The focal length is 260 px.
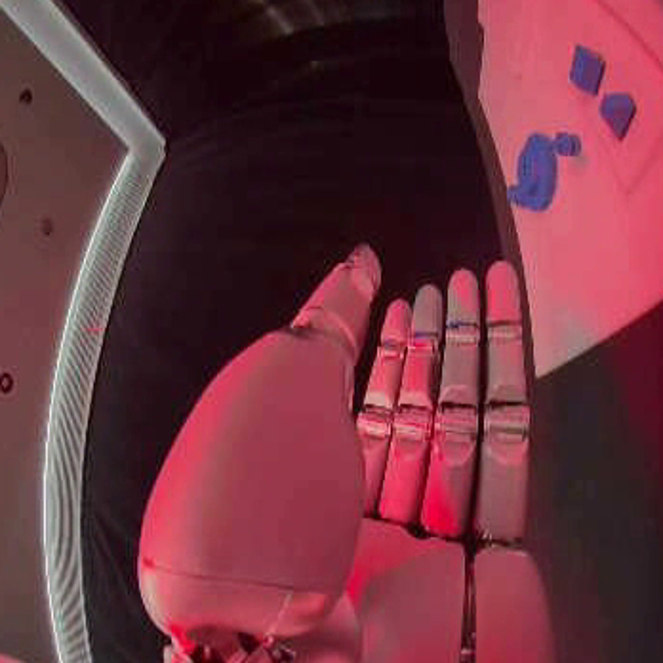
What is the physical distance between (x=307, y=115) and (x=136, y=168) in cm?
128.4

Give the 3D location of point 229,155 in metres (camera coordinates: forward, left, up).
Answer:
(1.210, 0.532, 0.762)

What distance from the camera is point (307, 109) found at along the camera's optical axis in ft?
3.716

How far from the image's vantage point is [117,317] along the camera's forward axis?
1.170 metres

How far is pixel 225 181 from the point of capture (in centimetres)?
113.9

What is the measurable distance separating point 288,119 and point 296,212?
22.13 inches

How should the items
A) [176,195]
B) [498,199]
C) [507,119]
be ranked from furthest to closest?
[176,195] > [498,199] > [507,119]

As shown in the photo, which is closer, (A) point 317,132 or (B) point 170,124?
(A) point 317,132

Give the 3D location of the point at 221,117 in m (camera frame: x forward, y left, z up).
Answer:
(1.404, 0.698, 1.138)

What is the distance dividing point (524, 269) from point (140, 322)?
4.648 ft

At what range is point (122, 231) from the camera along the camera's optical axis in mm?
1331

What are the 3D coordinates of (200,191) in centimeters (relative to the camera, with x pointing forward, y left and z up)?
(118.9, 67.2, 60.0)

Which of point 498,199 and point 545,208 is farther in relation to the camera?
point 498,199

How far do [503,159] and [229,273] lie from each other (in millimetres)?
906

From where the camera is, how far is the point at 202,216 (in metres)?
1.112

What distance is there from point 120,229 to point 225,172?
860 mm

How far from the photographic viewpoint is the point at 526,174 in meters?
0.190

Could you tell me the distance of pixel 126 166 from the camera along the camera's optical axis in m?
1.353

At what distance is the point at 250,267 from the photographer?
914 mm

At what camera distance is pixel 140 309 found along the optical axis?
109.5 cm

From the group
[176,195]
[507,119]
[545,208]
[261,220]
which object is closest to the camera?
[545,208]

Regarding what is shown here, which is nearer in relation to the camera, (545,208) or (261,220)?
(545,208)

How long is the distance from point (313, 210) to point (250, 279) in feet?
0.986
